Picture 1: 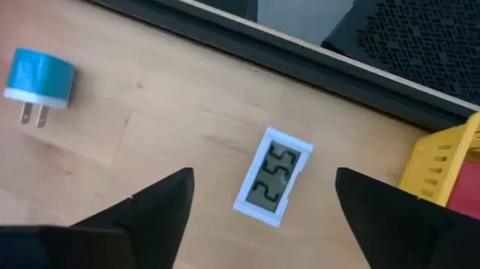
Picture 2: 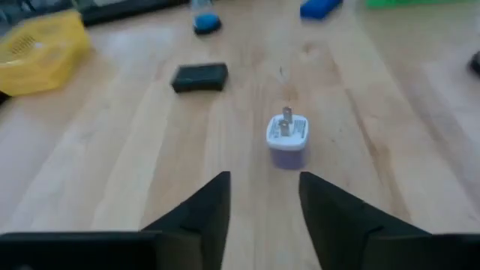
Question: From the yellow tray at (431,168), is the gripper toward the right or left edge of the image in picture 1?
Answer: Left.

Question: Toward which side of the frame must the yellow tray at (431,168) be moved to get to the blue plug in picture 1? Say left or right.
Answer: Left.

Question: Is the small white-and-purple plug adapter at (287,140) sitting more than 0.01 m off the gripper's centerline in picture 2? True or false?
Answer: True.

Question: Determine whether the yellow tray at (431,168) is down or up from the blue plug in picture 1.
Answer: Down.

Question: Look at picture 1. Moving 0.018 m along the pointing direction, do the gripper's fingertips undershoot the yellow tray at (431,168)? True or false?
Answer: True.

